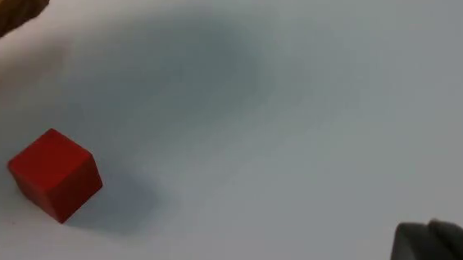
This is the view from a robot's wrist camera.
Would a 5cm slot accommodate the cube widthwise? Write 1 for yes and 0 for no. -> 0
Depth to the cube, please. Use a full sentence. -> Judging by eye, the cube is 40.4cm from the camera.
